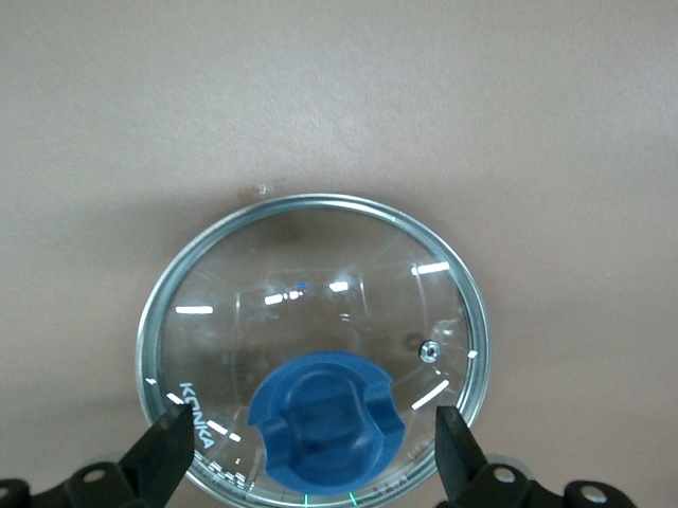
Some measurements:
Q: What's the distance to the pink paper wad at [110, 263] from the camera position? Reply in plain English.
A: This photo doesn't show any pink paper wad.
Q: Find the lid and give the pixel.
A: [317, 316]
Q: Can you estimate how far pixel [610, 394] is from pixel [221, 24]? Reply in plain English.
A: The Euclidean distance from pixel [221, 24] to pixel [610, 394] measures 27.5cm.
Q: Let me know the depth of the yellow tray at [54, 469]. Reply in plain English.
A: No yellow tray in view, so I can't say.
